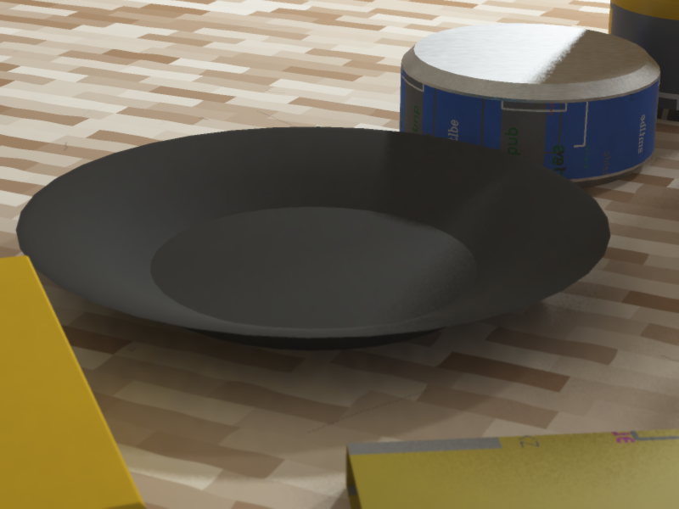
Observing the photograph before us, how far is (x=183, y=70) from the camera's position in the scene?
0.64 meters

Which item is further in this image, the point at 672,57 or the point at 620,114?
the point at 672,57

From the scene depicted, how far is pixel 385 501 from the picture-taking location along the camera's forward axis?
318 mm

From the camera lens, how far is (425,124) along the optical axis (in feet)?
1.72

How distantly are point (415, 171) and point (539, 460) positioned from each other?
177 millimetres

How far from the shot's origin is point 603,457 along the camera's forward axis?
335 mm

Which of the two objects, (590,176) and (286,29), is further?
(286,29)

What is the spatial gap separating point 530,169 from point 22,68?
24.8 centimetres

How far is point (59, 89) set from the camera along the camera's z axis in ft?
2.03

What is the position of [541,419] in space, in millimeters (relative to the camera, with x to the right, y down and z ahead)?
(46, 38, 374)

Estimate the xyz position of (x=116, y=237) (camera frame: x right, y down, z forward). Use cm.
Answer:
(-6.1, -0.5, 45.2)

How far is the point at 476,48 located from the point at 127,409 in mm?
218

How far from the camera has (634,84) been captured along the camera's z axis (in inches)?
20.28

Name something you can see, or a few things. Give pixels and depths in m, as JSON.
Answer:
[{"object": "can", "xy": [536, 96], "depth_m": 0.503}]

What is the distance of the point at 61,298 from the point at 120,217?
0.04 metres

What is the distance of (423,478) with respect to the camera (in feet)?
1.07

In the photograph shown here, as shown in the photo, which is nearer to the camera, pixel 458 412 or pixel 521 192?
pixel 458 412

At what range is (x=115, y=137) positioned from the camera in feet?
1.85
